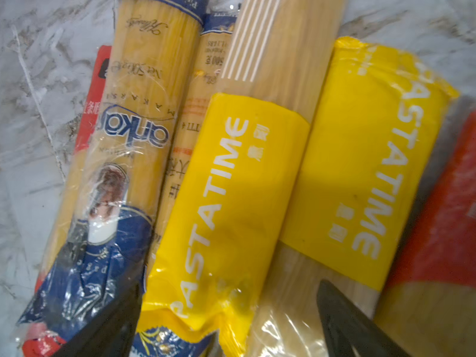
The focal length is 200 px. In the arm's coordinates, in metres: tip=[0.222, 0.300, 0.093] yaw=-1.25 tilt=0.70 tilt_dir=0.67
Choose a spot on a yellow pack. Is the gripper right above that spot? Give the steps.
Yellow pack: at (209, 272)
Going straight down, the gripper lands at: (242, 272)
Gap right in the image ≈ -0.019 m
Gap up in the image ≈ 0.001 m
Image right, in the arm's axes = (cos(yaw), sin(yaw)) = (cos(-1.25), sin(-1.25)) = (0.315, -0.949)
Image up, in the arm's axes = (-sin(yaw), cos(yaw)) = (0.949, 0.315)
Move = gap right * image right + gap up * image up = -0.019 * (0.315, -0.949) + 0.001 * (0.949, 0.315) = (-0.005, 0.018) m
Target = tip + move = (0.222, 0.300) + (-0.005, 0.018) = (0.217, 0.318) m
Distance to move = sqrt((-0.005)^2 + 0.018^2) = 0.019 m
Lined up (within 0.02 m)? 0.019 < 0.02, so yes
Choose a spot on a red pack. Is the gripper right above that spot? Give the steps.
Red pack: at (463, 244)
Going straight down, the gripper lands at: (242, 272)
Gap right in the image ≈ 0.125 m
Gap up in the image ≈ 0.017 m
Image right, in the arm's axes = (cos(yaw), sin(yaw)) = (cos(-1.25), sin(-1.25)) = (0.315, -0.949)
Image up, in the arm's axes = (-sin(yaw), cos(yaw)) = (0.949, 0.315)
Move = gap right * image right + gap up * image up = 0.125 * (0.315, -0.949) + 0.017 * (0.949, 0.315) = (0.056, -0.113) m
Target = tip + move = (0.222, 0.300) + (0.056, -0.113) = (0.278, 0.187) m
Distance to move = sqrt(0.056^2 + (-0.113)^2) = 0.126 m
Lined up (within 0.02 m)? 0.126 >= 0.02, so no
